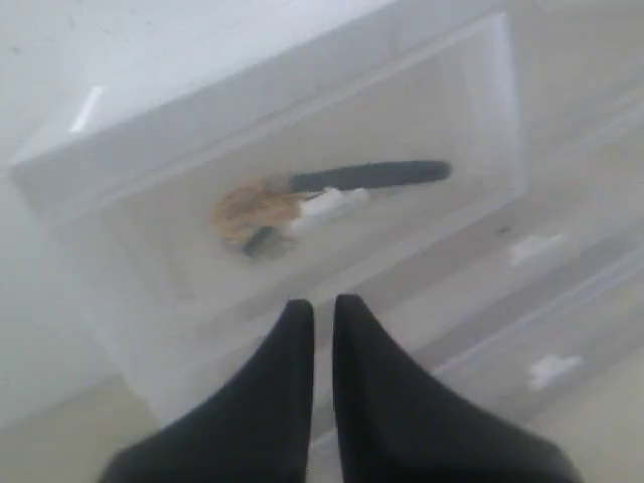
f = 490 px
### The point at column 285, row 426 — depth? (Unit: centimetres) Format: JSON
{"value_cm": 6.3}

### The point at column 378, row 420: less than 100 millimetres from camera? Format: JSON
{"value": true}

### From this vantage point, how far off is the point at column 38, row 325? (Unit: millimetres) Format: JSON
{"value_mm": 406}

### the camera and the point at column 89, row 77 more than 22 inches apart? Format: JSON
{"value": false}

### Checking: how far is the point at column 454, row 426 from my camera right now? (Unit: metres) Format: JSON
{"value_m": 0.065}

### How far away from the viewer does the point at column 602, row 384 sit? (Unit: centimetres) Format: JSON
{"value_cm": 29.4}

